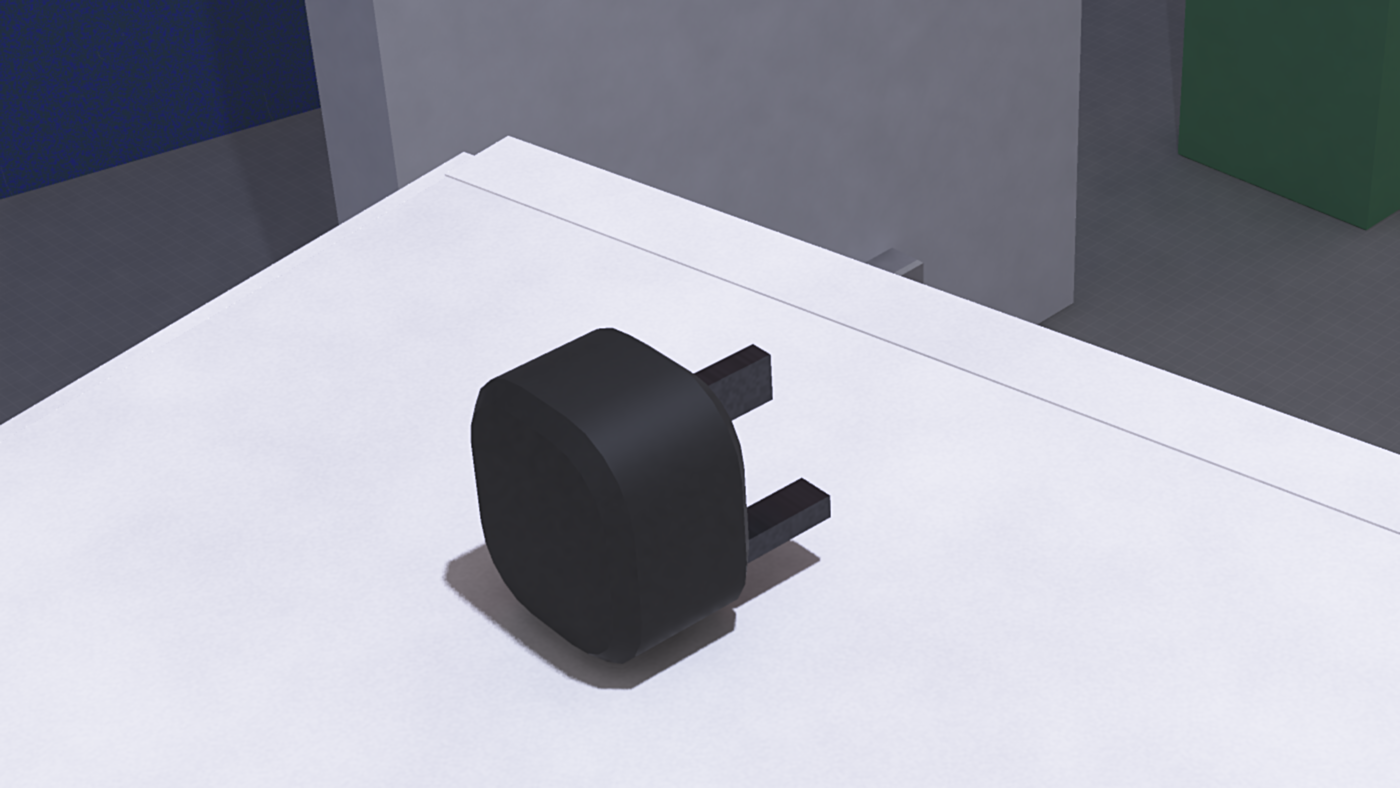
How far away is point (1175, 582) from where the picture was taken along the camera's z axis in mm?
387

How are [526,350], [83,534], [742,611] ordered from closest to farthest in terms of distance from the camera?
[742,611] → [83,534] → [526,350]

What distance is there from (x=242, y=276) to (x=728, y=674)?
277.0cm

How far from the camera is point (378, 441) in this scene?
42.8 cm

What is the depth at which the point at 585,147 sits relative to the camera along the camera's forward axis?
230.9 cm

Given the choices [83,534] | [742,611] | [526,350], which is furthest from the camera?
[526,350]

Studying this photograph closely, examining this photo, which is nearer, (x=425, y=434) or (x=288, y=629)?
(x=288, y=629)

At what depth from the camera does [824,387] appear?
434mm

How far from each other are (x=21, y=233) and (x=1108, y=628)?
2.96m

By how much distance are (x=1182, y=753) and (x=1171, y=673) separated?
0.055ft

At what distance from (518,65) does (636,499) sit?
6.199 ft

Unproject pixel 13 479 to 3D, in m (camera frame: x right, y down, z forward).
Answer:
(-0.110, 0.014, 0.425)

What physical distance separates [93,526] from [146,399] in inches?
1.39

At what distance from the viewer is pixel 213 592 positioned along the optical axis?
1.304ft

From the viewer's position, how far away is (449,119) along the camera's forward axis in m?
2.19

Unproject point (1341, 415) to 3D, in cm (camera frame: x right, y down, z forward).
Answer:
(66.2, 2.2, 273.1)

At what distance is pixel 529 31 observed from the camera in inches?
87.04

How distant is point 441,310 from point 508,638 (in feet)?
0.30

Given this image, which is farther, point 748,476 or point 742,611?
point 748,476

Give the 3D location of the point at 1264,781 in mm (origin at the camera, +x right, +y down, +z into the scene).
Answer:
(75, 51, 351)

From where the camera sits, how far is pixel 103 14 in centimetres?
322.3

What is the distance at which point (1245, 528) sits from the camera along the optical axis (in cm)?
39.7
